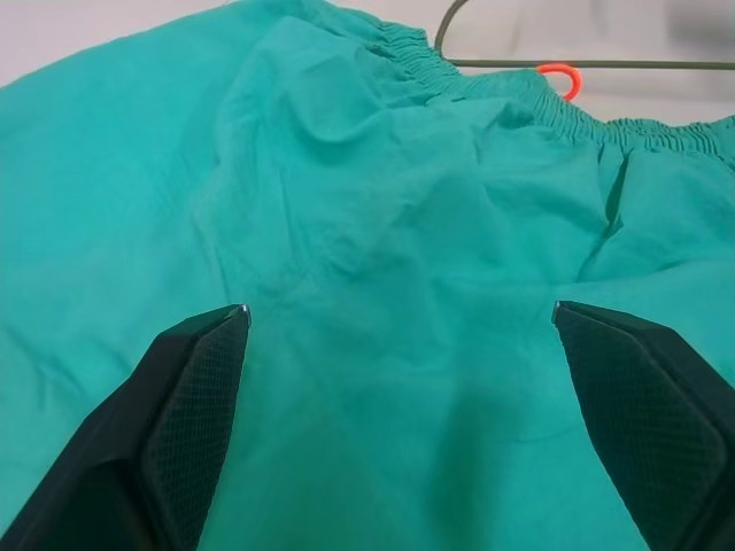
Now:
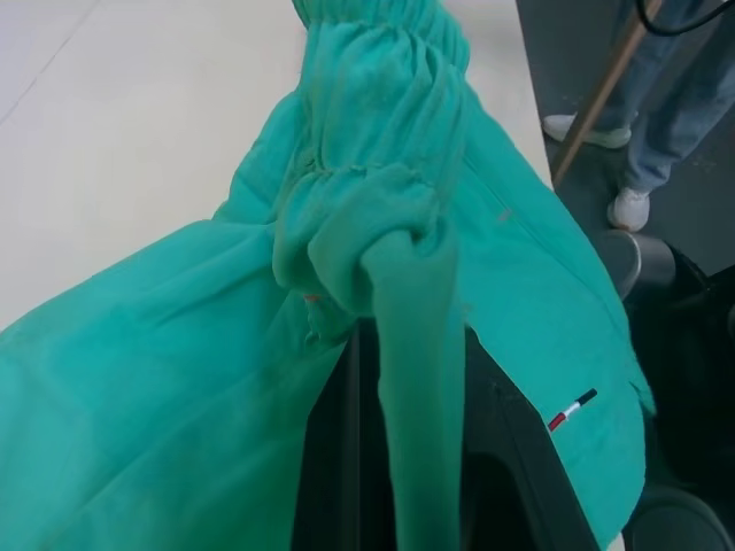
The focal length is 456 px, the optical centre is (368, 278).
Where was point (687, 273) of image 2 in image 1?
out of view
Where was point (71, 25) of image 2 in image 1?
out of view
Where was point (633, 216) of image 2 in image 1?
out of view
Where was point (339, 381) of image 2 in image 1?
on the gripper
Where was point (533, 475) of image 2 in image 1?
on the gripper
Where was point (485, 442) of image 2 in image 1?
on the gripper
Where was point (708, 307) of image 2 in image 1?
out of view
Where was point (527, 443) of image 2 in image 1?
on the gripper
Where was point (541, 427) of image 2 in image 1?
on the gripper
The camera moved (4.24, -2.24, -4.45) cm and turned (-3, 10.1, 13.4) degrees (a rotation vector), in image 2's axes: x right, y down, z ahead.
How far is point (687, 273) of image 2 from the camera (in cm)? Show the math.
In image 1: out of view, so can't triangulate
Depth ≈ 39.0 cm
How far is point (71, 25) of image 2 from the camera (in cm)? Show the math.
In image 1: out of view, so can't triangulate
Depth ≈ 38.4 cm
